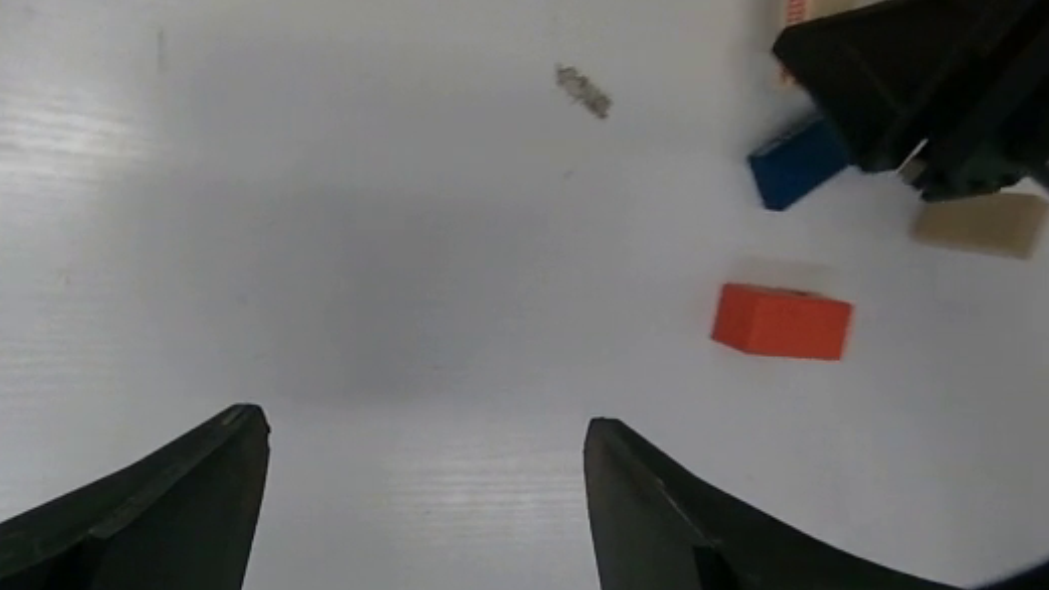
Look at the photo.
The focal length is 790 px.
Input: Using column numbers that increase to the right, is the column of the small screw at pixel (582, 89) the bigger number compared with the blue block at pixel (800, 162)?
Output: No.
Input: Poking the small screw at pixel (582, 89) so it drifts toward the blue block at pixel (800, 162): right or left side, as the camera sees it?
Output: Left.
